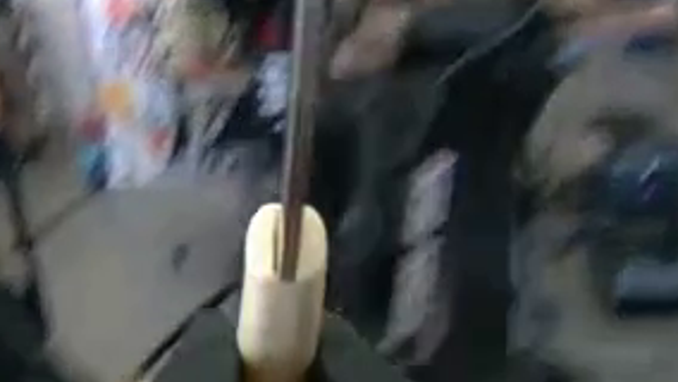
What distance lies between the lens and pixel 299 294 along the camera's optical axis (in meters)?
0.09

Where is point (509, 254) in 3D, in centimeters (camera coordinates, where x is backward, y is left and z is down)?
(-49.4, -10.0, 3.9)

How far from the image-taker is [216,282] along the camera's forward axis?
9.700ft

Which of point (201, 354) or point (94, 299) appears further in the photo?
point (94, 299)

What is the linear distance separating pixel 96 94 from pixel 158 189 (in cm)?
68.2

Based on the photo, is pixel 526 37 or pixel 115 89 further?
pixel 115 89

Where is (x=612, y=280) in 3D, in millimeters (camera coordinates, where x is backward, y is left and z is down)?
(-2485, -797, 269)

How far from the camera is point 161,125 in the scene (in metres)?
4.29

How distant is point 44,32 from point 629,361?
138.55 inches

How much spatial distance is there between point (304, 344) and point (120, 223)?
380.4 centimetres

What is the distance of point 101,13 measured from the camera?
13.954ft

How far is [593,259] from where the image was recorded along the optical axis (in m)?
2.68

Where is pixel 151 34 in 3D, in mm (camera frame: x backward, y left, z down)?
(-4216, 1042, -871)

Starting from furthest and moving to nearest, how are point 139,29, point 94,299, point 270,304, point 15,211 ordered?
point 139,29 > point 94,299 > point 15,211 > point 270,304

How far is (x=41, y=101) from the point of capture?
4.42 metres

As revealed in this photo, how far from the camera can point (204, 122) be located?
303.7 centimetres

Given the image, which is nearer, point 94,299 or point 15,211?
point 15,211

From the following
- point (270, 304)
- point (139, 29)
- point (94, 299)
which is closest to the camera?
point (270, 304)

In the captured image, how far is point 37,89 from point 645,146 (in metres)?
3.38

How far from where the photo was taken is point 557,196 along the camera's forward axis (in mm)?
3097

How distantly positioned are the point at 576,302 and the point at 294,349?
2.61 metres

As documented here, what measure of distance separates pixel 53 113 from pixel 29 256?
226.2cm

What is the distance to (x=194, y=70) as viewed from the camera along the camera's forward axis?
2.99m
